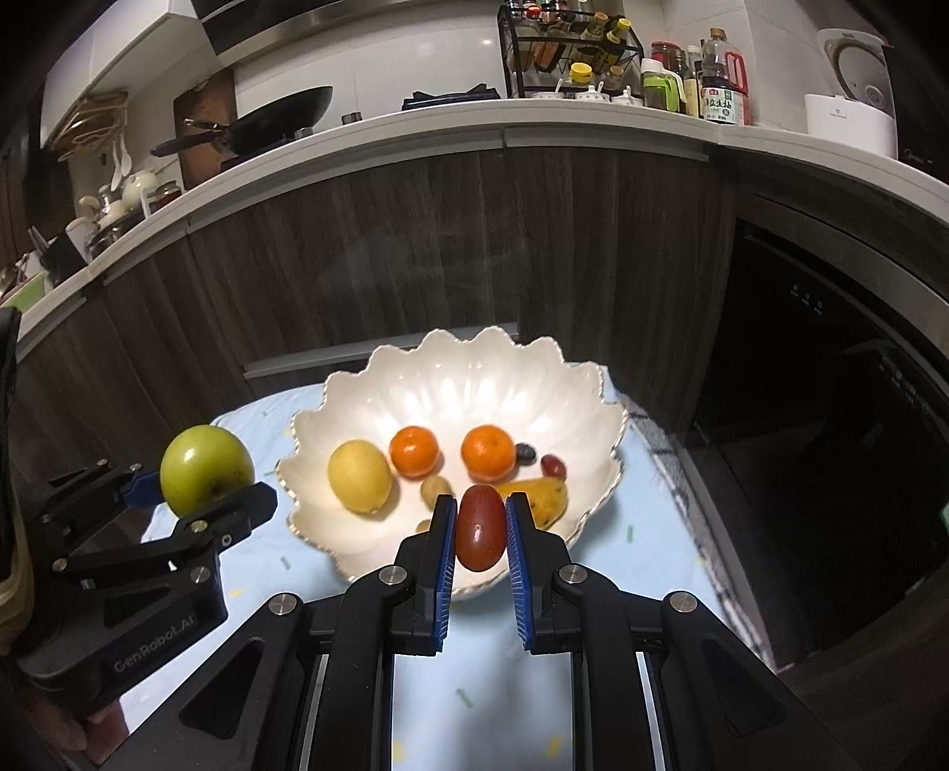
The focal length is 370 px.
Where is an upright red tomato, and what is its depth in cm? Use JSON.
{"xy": [480, 527], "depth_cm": 10.8}
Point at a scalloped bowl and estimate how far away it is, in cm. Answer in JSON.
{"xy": [474, 368], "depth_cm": 39.2}
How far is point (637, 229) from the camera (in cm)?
52.5
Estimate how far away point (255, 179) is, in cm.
41.4
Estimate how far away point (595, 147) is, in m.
0.439
